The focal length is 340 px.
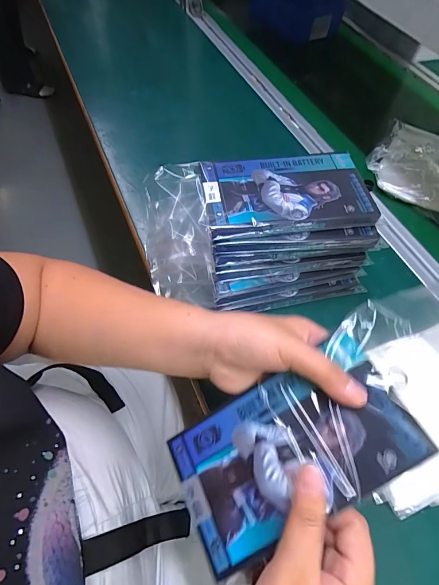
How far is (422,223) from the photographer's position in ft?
1.552

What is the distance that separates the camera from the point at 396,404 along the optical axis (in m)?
0.221

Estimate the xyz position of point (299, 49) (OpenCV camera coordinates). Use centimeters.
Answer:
(17.6, -53.6, 73.5)

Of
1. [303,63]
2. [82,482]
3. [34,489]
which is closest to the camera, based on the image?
[34,489]

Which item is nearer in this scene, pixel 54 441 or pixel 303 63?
pixel 54 441

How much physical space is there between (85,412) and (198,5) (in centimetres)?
84.6

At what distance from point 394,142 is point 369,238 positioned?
244mm

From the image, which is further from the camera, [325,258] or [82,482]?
[325,258]

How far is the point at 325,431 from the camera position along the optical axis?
0.231 metres

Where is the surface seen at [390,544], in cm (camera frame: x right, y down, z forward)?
(13.6, 20.0, 27.3)

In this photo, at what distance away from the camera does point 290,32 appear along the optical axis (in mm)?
707

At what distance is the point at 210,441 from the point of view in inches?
10.21

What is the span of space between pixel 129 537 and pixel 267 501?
0.502ft

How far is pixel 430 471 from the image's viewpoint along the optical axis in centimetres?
29.3

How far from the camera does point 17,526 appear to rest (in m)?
0.185

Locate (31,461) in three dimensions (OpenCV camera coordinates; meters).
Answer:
(-0.107, 0.097, 0.201)

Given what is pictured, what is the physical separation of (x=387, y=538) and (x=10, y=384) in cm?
30.3

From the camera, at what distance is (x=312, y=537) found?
20.0cm

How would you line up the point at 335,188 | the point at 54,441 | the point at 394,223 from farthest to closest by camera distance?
the point at 394,223, the point at 335,188, the point at 54,441

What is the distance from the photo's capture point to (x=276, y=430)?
0.796 feet

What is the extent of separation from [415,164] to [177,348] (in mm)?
399

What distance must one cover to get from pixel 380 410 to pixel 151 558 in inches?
10.40
